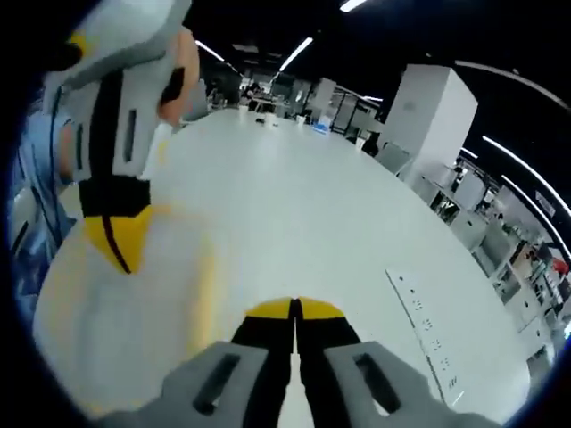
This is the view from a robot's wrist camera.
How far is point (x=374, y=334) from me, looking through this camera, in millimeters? 193 mm
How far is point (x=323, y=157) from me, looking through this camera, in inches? 30.8 in
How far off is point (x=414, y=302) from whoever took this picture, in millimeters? 254 mm
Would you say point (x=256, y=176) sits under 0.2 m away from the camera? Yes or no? no
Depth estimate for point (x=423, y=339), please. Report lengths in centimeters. 19.3 cm
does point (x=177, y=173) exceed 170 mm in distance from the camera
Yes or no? yes
